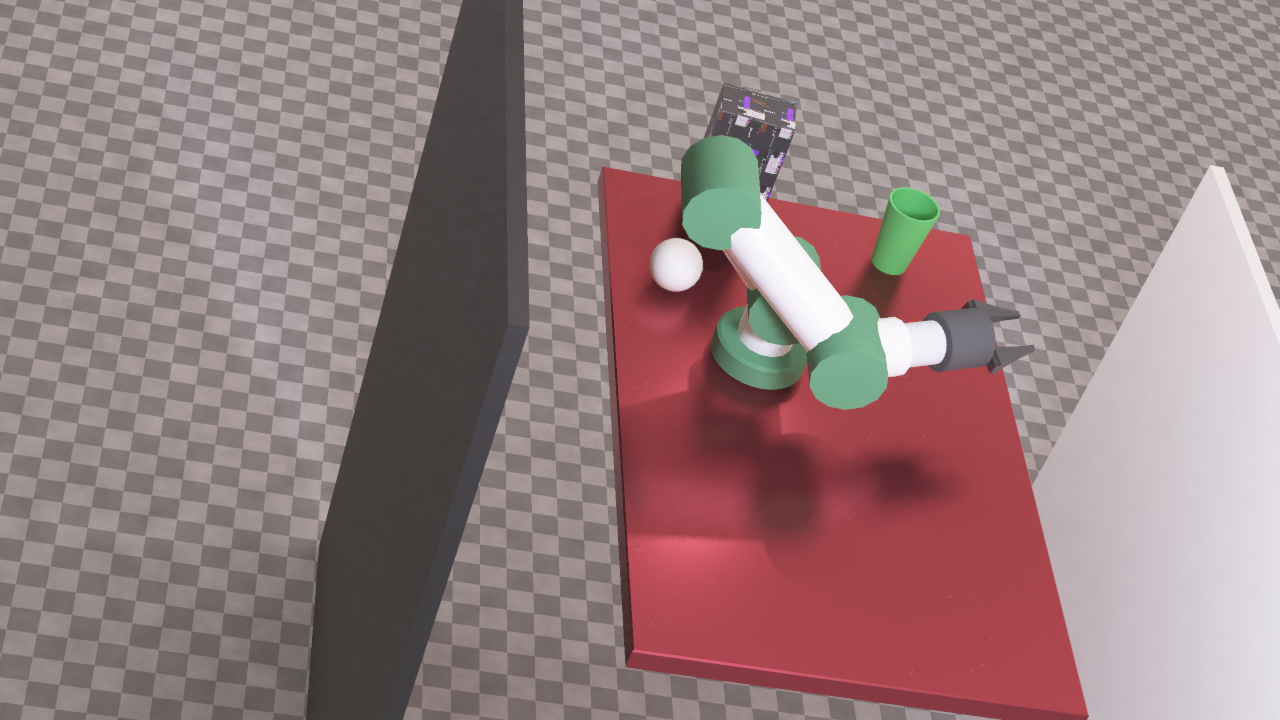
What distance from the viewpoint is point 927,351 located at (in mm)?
2659

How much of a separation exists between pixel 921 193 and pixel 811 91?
1.863 metres

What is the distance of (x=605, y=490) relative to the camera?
3730mm

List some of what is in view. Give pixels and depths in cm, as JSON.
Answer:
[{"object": "ball", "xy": [676, 264], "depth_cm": 278.1}]

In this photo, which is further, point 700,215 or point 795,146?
point 795,146

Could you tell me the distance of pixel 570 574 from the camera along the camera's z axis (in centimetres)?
356.9

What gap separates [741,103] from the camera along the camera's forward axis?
2854 millimetres

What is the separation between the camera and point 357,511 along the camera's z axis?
301.1cm

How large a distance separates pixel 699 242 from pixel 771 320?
148 mm

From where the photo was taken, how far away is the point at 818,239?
9.818 ft

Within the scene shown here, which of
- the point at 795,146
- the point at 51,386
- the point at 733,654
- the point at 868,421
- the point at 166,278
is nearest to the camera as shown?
the point at 733,654

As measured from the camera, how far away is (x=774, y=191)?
4.482 m

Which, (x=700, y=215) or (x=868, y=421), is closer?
(x=700, y=215)

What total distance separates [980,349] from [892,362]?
0.123 meters

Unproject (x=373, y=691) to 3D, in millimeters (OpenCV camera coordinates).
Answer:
(-301, 374, 2534)

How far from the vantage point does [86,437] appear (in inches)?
137.90

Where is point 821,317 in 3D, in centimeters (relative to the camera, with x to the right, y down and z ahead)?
(21.0, -4.9, 259.6)

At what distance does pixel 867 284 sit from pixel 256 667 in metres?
1.064
